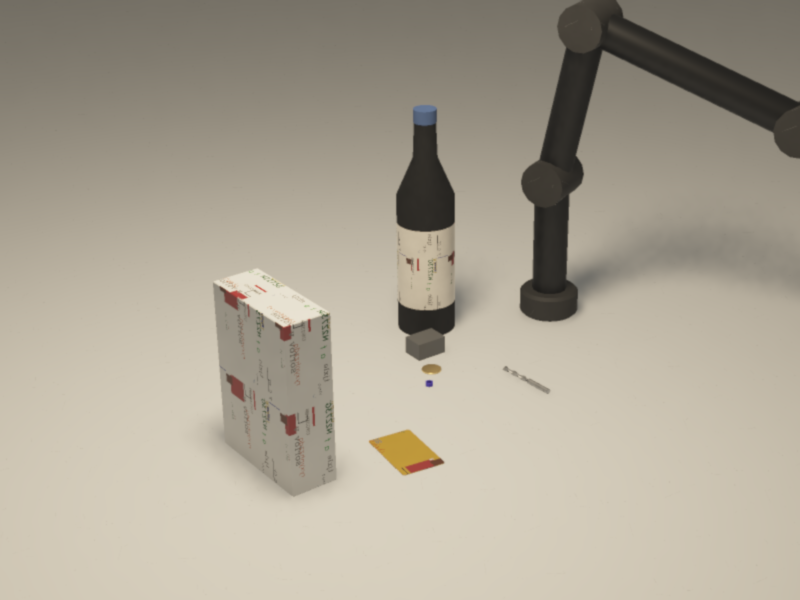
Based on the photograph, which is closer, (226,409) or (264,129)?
(226,409)

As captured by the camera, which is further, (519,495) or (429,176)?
(429,176)

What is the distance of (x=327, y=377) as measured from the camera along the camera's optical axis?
1.548 meters

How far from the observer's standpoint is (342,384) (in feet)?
5.923

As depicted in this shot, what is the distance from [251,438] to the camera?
5.319 feet

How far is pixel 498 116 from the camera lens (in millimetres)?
2746

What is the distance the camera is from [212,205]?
92.77 inches

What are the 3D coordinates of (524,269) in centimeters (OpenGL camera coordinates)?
(18.0, 4.4, -211.0)

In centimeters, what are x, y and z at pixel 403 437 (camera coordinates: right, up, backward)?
(0.4, -15.9, -168.6)

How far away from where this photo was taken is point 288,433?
5.067 feet

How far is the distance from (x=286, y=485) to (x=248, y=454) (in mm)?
79

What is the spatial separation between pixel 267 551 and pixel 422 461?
9.15 inches

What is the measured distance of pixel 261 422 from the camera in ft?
5.216

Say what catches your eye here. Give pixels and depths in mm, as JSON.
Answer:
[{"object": "block", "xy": [425, 344], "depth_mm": 1854}, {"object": "box", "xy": [276, 380], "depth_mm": 1534}]

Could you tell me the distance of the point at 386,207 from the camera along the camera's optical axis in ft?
7.667

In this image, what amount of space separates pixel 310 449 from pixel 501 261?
65.6cm

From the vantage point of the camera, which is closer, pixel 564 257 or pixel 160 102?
pixel 564 257

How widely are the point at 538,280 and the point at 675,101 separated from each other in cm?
99.6
